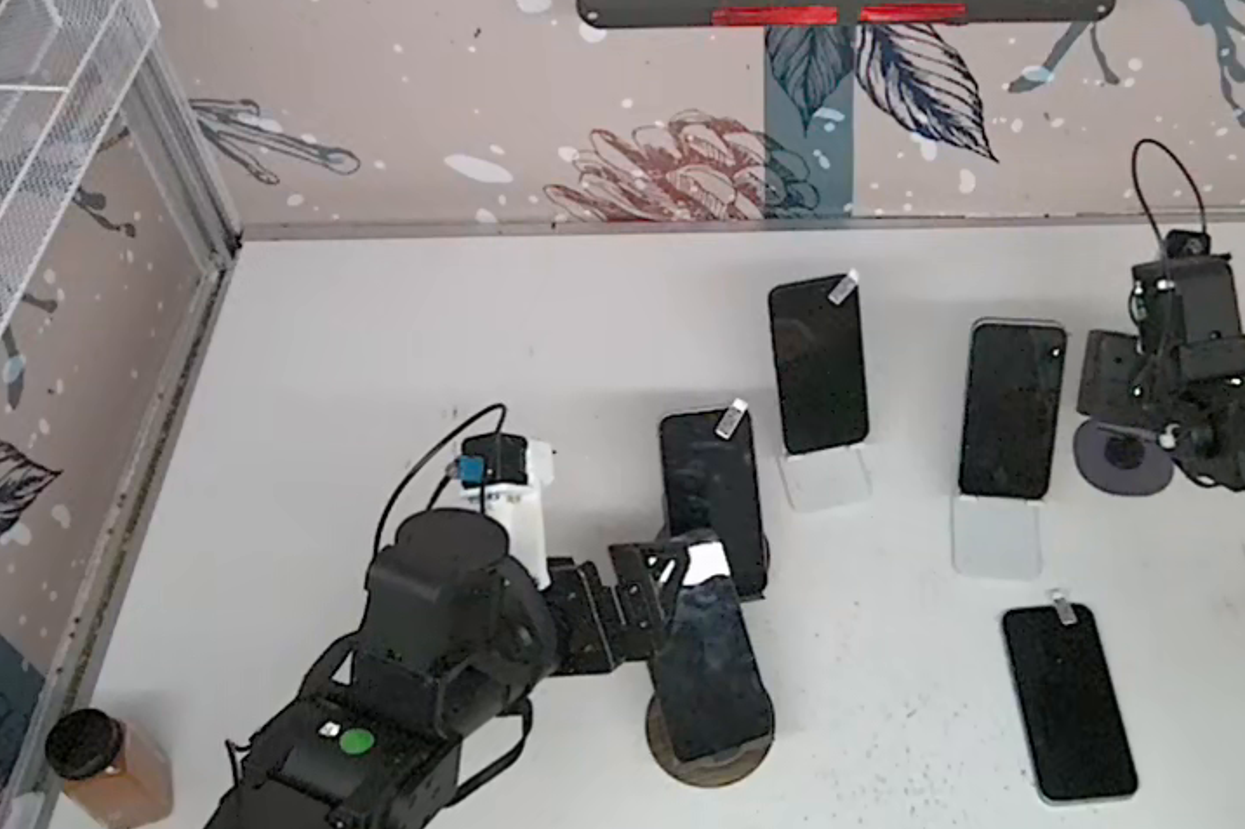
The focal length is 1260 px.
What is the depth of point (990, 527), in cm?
101.2
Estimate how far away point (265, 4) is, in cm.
109.4
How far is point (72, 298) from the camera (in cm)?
103.3
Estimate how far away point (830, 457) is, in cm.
102.3
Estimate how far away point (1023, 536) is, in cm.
100.5
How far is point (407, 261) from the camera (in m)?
1.248
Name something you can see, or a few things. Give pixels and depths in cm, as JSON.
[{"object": "clear acrylic phone stand", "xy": [993, 536], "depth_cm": 100.8}, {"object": "purple edged phone on stand", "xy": [713, 482], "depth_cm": 93.3}, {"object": "wooden round phone stand", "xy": [712, 769], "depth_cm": 86.5}, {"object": "white wire mesh basket", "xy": [21, 113], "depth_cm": 89.0}]
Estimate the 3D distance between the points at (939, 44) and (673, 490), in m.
0.487
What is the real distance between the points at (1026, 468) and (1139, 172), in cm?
26.6
